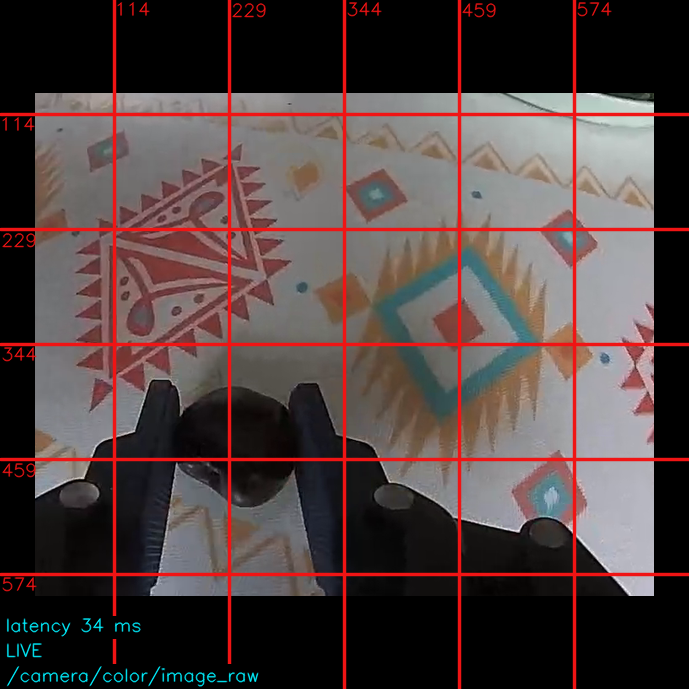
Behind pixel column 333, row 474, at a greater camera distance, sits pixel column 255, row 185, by 85 mm.
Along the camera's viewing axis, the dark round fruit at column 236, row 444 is 107 mm out.
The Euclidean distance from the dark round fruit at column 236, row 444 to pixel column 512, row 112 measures 177 mm.
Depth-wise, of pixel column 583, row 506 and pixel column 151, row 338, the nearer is pixel column 583, row 506.
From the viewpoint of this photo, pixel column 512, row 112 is 199 mm away.
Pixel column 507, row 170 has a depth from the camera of 181 mm.
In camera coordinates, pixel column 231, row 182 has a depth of 177 mm.
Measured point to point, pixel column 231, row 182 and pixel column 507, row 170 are 104 mm apart.
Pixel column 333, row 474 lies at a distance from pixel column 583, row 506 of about 77 mm.
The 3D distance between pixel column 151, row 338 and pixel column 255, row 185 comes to 68 mm.
